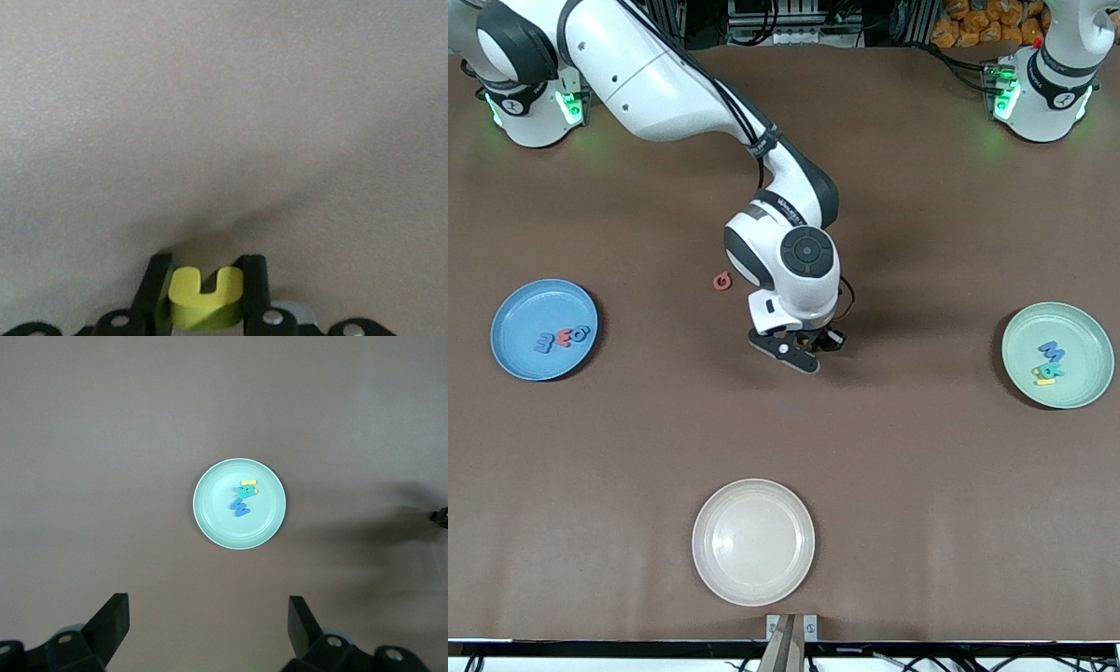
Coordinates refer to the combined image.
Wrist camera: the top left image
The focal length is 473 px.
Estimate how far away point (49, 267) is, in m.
0.16
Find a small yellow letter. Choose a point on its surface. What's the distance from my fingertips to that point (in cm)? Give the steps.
Where the fingertips would meet: pixel (207, 277), depth ≈ 16.4 cm
Small yellow letter: pixel (204, 297), depth ≈ 13.7 cm
Forward = object depth - fingertip depth = 13.7 - 16.4 = -2.7 cm
Right of the fingertips ≈ 0.1 cm
Down from the fingertips ≈ -0.4 cm
Total distance = √(forward² + right² + down²) = √((-2.7)² + 0.1² + (-0.4)²) = 2.7 cm
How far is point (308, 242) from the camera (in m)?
0.16
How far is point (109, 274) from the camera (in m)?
0.16
